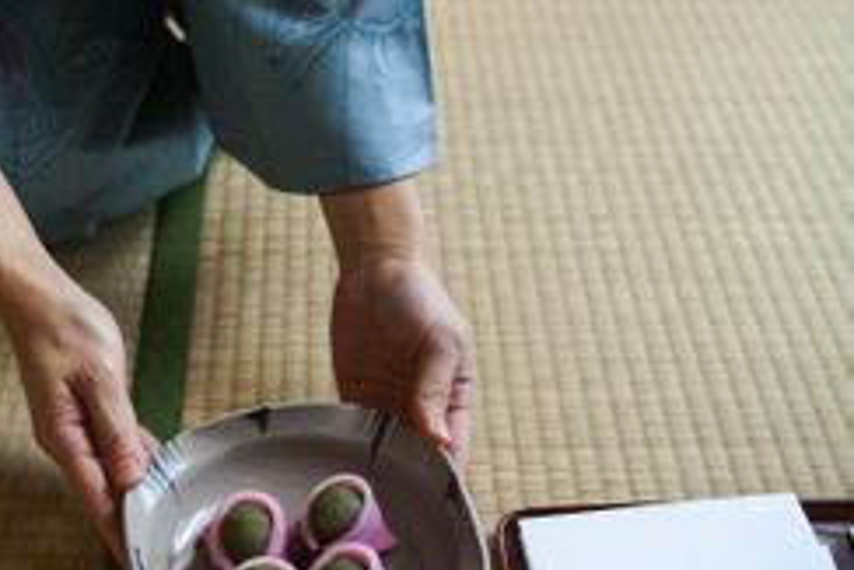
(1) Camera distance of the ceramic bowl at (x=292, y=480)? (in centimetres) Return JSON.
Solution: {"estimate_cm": 136.4}
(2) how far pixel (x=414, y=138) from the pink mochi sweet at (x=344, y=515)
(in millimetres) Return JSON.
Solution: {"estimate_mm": 278}
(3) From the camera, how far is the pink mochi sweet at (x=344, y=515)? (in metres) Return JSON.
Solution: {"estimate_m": 1.296}
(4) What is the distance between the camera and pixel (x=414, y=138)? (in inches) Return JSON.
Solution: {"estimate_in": 56.9}
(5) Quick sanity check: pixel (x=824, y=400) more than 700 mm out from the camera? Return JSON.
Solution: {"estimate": true}
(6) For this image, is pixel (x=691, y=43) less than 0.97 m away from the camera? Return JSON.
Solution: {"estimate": false}
